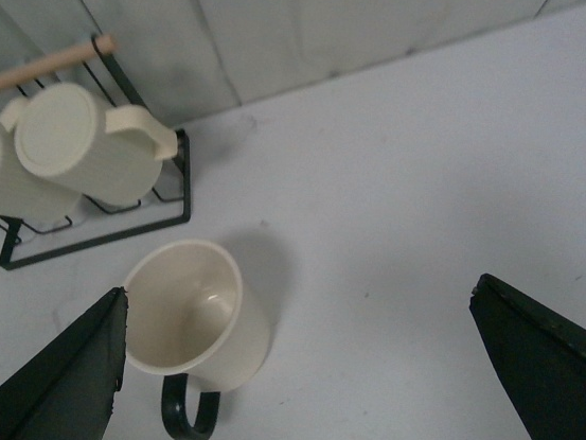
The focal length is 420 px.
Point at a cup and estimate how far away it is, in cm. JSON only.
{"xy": [198, 328], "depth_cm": 36.2}
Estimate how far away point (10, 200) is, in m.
0.341
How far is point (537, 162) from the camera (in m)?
0.360
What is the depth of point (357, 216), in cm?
38.1
